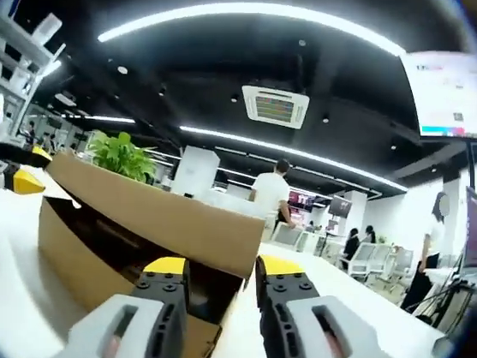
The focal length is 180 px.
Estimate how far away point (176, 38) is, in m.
1.856
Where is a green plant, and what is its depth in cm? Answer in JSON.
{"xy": [118, 155], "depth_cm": 70.1}
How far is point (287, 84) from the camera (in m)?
2.172
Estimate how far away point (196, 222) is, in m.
0.107
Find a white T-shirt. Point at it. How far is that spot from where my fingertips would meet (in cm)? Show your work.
Where the fingertips would meet: at (231, 248), depth ≈ 12.8 cm
White T-shirt: at (270, 185), depth ≈ 228.9 cm
Ahead = object depth - fingertip depth = 228.9 - 12.8 = 216.1 cm
Right of the fingertips ≈ 68.6 cm
Down from the fingertips ≈ 7.5 cm
Total distance = √(ahead² + right² + down²) = √(216.1² + 68.6² + 7.5²) = 226.9 cm
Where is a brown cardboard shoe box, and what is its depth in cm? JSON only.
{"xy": [129, 223], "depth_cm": 11.6}
